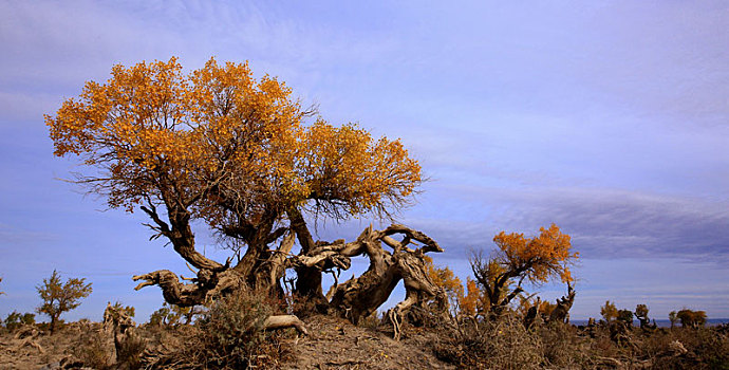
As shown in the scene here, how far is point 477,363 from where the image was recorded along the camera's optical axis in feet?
43.2

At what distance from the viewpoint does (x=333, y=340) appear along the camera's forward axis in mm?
14062

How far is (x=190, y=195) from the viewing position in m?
18.7

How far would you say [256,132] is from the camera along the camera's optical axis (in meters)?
19.9

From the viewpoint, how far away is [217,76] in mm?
20047

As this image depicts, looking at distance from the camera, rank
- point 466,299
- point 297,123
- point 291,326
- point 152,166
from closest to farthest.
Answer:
1. point 291,326
2. point 152,166
3. point 297,123
4. point 466,299

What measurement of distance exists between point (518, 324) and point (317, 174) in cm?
968

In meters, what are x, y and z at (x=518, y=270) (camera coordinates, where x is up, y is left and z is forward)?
(-5.90, -10.66, 34.78)

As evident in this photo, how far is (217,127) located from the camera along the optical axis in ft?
62.8

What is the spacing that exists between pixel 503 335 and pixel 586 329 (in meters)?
14.4

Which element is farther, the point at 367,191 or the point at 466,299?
the point at 466,299

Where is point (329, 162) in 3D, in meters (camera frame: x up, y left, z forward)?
(0.91, 1.42, 20.08)

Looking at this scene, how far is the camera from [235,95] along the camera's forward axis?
1989 cm

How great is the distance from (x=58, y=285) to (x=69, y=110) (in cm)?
776

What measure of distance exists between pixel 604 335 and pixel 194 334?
17997 mm

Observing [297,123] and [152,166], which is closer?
[152,166]

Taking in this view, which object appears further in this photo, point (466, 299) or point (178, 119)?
point (466, 299)

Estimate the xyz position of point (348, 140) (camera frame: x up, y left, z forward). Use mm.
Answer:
(1804, 658, 20141)

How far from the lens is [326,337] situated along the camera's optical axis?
46.7 ft

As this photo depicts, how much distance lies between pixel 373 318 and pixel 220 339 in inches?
420

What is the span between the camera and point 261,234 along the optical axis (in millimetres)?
20906

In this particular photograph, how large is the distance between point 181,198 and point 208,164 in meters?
1.56

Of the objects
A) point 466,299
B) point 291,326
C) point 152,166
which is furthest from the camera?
point 466,299
